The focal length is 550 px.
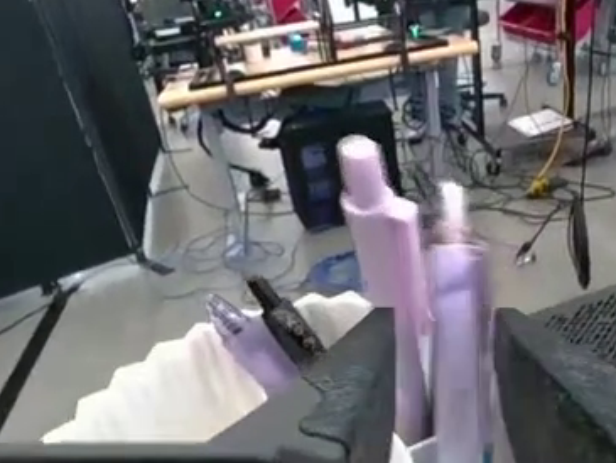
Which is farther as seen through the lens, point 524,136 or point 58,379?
point 524,136

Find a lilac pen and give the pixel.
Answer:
(458, 335)

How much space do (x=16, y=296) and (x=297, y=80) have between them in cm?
158.9

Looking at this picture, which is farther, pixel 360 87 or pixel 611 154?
pixel 611 154

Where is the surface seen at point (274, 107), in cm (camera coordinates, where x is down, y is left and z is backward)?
(-52.2, 13.0, -236.5)

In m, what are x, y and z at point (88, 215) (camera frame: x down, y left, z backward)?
(-0.068, 0.927, -2.542)

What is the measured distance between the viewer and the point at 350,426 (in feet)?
0.20

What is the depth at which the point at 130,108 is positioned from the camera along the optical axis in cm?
336.2

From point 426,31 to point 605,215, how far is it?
3.548ft

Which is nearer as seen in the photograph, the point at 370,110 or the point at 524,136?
the point at 370,110

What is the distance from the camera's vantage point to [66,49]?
2454 millimetres

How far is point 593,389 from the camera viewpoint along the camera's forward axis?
0.214 feet

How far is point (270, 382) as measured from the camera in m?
0.14

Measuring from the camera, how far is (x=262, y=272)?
230.9cm

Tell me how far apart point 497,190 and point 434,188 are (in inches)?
11.67

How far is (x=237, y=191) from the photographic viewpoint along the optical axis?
303.3cm

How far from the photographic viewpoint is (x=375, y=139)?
2.31 metres

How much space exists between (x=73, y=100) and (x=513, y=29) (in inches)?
130.96
